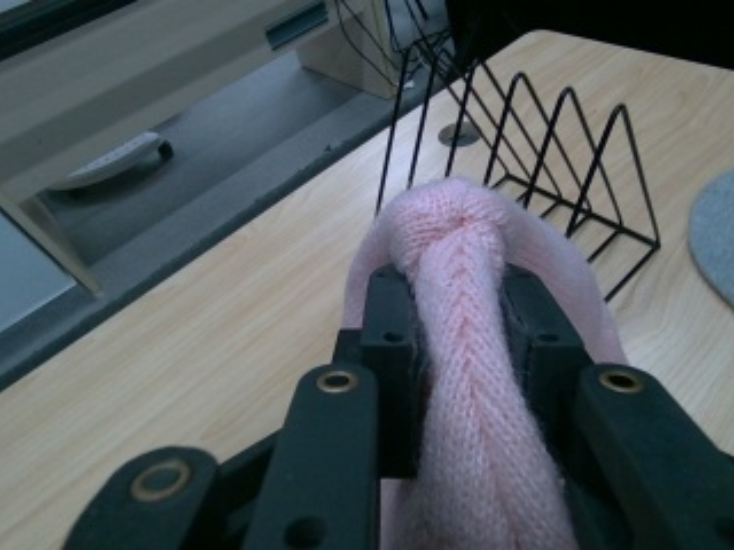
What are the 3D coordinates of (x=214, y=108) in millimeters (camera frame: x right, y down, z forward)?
(-598, -656, 2000)

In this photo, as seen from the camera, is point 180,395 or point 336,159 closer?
point 180,395

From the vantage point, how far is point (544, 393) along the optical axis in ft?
0.262

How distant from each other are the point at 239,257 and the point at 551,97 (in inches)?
15.41

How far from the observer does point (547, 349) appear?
77mm

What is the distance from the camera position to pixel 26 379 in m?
0.459

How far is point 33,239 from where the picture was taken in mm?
1270

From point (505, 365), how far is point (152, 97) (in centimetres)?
143.0

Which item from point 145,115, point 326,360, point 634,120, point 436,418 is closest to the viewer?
point 436,418

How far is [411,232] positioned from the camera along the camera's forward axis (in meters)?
0.108

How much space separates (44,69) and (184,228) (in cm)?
53.5

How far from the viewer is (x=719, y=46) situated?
1221 millimetres

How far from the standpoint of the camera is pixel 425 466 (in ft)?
0.265

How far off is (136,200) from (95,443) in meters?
1.467

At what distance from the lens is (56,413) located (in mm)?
425

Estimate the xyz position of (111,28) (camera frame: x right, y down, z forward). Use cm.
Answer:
(-58.6, -56.7, 117.8)

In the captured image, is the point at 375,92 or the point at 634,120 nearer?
the point at 634,120

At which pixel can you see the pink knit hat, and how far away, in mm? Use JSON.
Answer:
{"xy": [464, 344], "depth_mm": 85}
